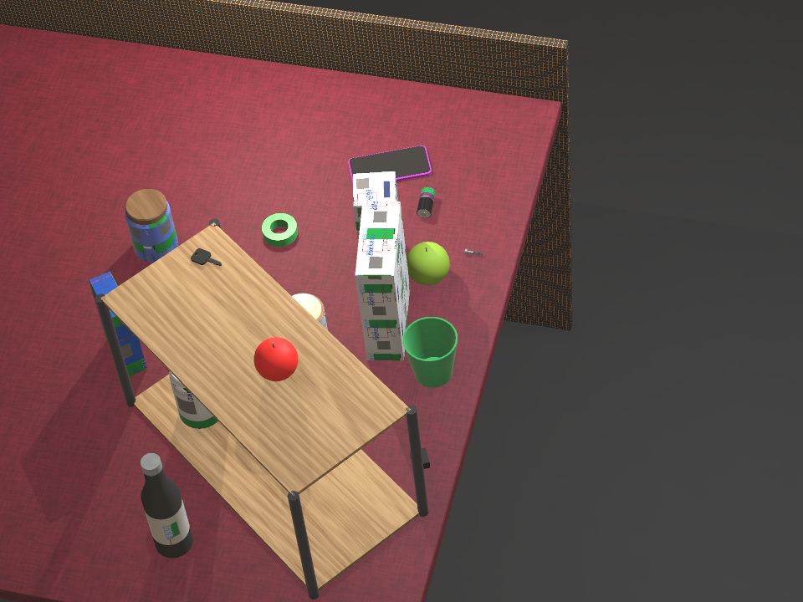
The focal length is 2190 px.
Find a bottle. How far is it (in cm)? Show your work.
Location: (165, 510)
Edges: (145, 510), (182, 499)
Apparent size = sqrt((182 - 145)**2 + (510 - 499)**2) = 39 px
True size ~ 5.8 cm
Distance from the camera = focal length * true size / apparent size = 2190 * 5.8 / 39 = 325.7 cm
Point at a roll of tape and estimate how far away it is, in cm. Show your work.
Location: (283, 237)
Edges: (262, 233), (296, 226)
Apparent size = sqrt((296 - 262)**2 + (233 - 226)**2) = 35 px
True size ~ 5.9 cm
Distance from the camera = focal length * true size / apparent size = 2190 * 5.9 / 35 = 369.2 cm
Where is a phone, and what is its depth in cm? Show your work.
Location: (396, 161)
Edges: (350, 173), (428, 159)
Apparent size = sqrt((428 - 350)**2 + (173 - 159)**2) = 79 px
True size ~ 13.9 cm
Distance from the camera = focal length * true size / apparent size = 2190 * 13.9 / 79 = 385.3 cm
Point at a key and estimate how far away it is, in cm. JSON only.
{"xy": [203, 257], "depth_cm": 341.3}
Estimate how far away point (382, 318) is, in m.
3.531
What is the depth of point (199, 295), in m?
3.373
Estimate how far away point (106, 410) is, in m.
3.604
